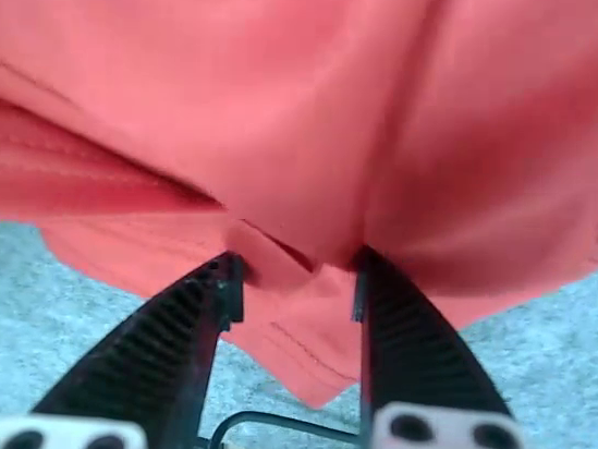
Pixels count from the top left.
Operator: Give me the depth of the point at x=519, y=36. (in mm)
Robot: That's 95 mm.
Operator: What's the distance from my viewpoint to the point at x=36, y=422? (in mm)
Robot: Maybe 76 mm.
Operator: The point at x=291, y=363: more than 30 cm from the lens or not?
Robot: No.
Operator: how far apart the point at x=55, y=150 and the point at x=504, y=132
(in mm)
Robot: Approximately 102 mm.
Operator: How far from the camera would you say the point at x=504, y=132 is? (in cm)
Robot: The camera is 10.7 cm from the point at x=504, y=132.
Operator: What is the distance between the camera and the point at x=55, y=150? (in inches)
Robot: About 4.5 in.
